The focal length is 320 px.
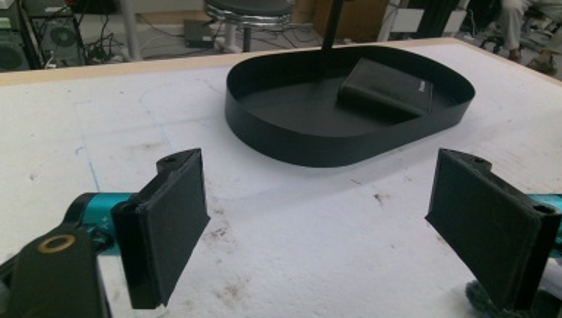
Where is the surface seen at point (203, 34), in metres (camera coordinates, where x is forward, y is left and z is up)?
(2.100, 0.506, 0.816)

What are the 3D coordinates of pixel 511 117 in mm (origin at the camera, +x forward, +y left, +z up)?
(380, -284, 51)

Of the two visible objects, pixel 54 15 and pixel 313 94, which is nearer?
pixel 313 94

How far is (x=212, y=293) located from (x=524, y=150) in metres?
0.336

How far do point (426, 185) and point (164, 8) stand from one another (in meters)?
1.735

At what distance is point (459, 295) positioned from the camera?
0.177 metres

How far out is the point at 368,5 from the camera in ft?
7.961

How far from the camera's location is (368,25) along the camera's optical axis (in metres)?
2.496

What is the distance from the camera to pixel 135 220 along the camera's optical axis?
0.225 ft

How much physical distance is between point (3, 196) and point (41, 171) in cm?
2.5

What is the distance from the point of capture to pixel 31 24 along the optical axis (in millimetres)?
1236

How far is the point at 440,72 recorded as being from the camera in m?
0.399

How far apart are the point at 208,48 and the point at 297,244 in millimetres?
2053

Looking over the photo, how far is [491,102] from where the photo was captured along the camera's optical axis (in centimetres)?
40.6

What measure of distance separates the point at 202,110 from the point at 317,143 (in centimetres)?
12.1

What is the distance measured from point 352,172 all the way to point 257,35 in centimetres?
230.0

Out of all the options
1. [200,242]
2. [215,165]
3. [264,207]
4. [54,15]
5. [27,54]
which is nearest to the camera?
[200,242]

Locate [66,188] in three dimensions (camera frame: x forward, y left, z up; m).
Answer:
(0.203, 0.136, -0.019)

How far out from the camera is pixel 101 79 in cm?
31.6

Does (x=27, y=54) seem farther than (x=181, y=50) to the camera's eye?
No

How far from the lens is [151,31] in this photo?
214.7cm

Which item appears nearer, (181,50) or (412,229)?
(412,229)

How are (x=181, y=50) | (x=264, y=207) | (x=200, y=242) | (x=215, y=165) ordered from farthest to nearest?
(x=181, y=50) > (x=215, y=165) > (x=264, y=207) > (x=200, y=242)
